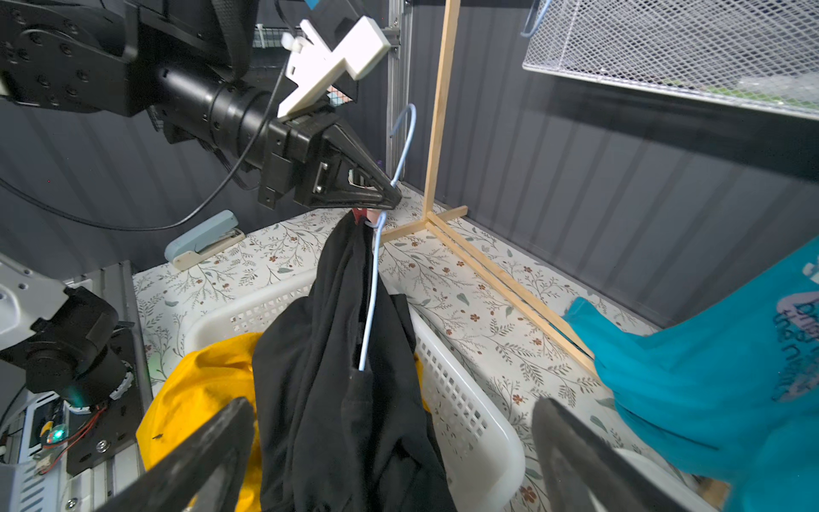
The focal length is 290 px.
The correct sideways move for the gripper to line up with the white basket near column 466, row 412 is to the right.
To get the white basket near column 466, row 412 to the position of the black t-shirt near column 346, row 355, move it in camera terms 0.127 meters left, 0.081 meters up and 0.056 meters back.
